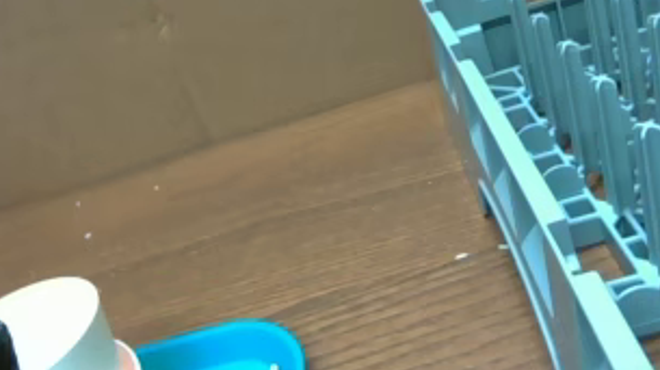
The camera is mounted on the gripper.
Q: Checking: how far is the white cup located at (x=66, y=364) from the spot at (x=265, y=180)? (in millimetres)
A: 289 millimetres
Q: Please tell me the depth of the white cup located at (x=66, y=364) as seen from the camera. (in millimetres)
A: 299 millimetres
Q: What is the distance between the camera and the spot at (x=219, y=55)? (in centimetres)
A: 61.4 centimetres
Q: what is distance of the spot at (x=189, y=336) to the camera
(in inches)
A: 15.5 inches
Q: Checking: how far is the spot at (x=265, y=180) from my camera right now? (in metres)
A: 0.572 metres
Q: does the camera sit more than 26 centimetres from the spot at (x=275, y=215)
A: yes
